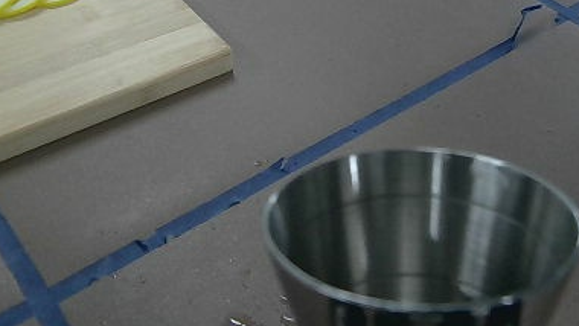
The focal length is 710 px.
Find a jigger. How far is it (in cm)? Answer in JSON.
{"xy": [424, 262], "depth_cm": 13.8}
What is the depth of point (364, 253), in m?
0.135
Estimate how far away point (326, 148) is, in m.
0.400
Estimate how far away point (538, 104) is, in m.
0.444
